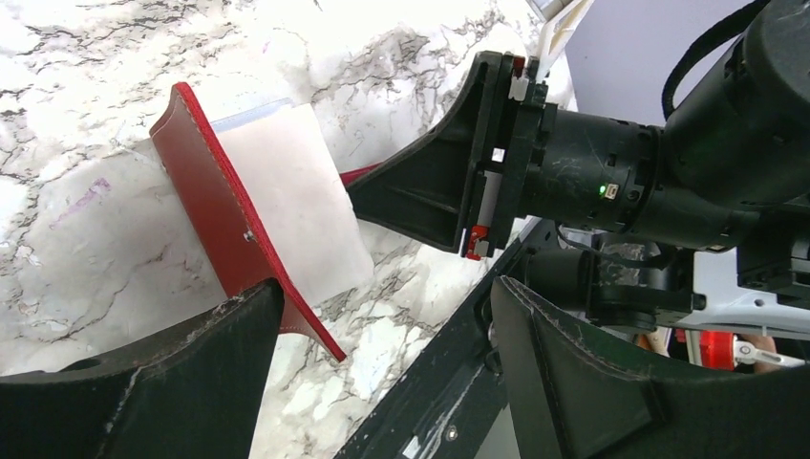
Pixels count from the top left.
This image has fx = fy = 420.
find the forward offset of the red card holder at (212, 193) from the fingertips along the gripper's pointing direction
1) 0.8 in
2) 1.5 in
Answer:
2
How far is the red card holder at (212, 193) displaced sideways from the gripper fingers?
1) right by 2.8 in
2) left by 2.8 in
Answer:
2
